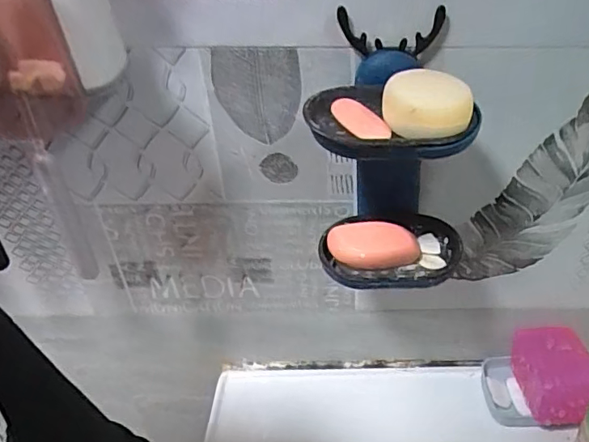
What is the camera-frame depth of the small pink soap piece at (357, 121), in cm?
38.8
